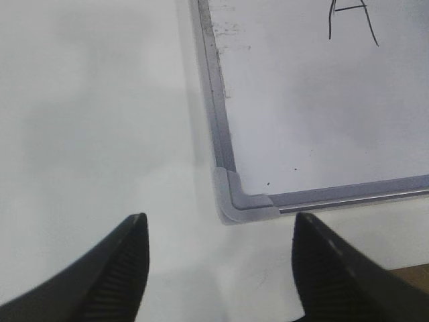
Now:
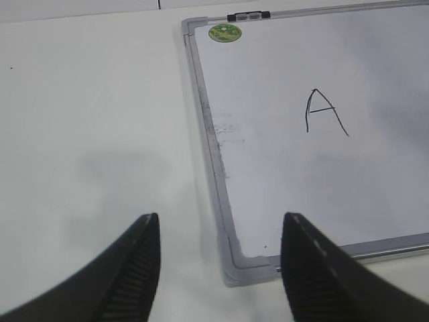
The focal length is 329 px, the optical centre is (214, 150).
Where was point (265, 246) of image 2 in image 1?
[268, 183]
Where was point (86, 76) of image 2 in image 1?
out of view
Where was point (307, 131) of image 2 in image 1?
[329, 37]
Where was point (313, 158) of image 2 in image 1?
[332, 75]
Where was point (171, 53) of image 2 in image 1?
out of view
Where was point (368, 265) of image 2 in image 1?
[378, 205]
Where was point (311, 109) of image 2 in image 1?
[337, 6]
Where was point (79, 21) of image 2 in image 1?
out of view
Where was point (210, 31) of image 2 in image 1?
out of view
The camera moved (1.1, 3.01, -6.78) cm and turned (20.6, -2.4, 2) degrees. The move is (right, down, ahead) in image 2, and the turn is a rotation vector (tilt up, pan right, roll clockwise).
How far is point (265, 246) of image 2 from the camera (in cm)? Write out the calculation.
Same point in image 1: (268, 183)
Lens distortion: small
With the camera's turn undone = (268, 183) rotated by (-20.6, 2.4, -2) degrees = (293, 311)
Shift in y = 311 - 246 = 65 px
Pixels from centre = 311 - 150 = 161 px
Depth = (focal length × move down - pixels from centre × move ahead) / shift = (329 × 3.01 - 161 × (-6.78)) / 65 = (990.29 - (-1091.58)) / 65 = 2081.87 / 65 = 32.0 cm
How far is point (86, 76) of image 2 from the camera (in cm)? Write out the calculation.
Same point in image 1: out of view, so can't triangulate
Depth by eye ≈ 49.1 cm
